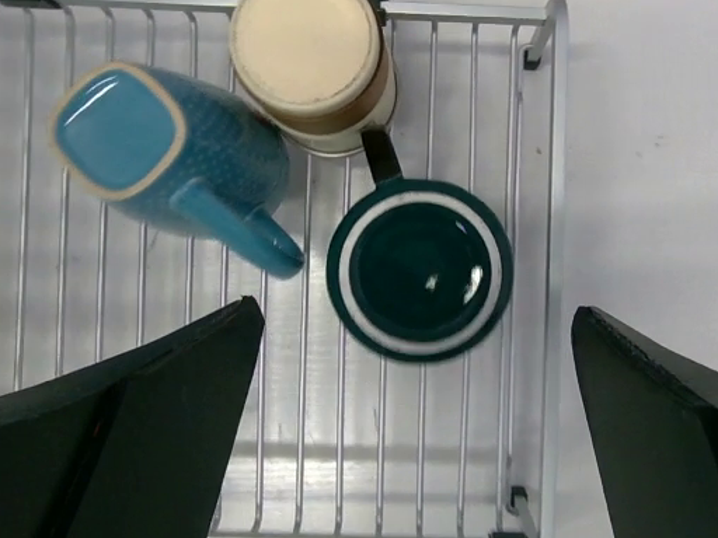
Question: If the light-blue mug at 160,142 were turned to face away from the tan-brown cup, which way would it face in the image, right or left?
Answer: left

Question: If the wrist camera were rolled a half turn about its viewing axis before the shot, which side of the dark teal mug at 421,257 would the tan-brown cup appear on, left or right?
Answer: right

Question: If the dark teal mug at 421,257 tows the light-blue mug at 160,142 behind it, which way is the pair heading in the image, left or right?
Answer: right

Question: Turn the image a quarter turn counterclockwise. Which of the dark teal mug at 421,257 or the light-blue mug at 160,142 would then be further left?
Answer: the light-blue mug

